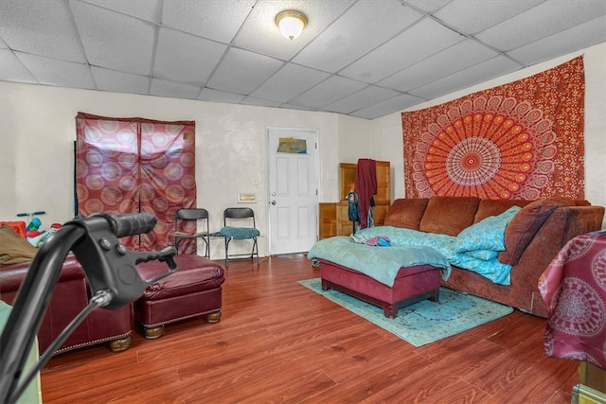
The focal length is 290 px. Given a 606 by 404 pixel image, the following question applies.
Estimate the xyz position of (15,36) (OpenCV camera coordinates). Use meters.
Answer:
(-2.52, -1.45, 2.57)

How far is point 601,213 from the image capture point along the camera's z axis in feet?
8.34

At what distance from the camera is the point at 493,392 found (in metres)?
1.50

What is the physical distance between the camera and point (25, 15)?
90.2 inches

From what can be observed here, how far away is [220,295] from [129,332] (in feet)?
2.11

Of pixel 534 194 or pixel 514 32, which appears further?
pixel 534 194

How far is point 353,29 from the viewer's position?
8.44 feet

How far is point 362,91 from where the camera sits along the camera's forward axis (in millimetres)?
4066

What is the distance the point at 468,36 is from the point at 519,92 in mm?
1201

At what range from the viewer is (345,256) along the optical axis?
8.79 ft

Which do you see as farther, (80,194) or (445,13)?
(80,194)

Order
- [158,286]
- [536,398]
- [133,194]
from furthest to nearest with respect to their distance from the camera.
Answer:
[133,194] > [158,286] > [536,398]

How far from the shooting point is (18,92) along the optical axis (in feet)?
11.7

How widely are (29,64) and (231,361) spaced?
3705 mm

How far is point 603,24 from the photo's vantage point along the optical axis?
251cm

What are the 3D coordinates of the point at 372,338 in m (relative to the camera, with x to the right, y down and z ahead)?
(0.49, 0.96, 2.06)

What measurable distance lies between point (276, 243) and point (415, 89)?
309cm

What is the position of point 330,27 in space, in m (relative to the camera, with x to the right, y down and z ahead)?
(0.24, -1.51, 2.54)

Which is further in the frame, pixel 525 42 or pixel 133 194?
pixel 133 194

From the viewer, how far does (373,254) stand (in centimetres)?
249

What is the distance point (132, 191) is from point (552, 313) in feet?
14.5

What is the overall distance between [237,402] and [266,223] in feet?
11.2

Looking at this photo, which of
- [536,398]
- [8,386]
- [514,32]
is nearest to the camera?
[8,386]
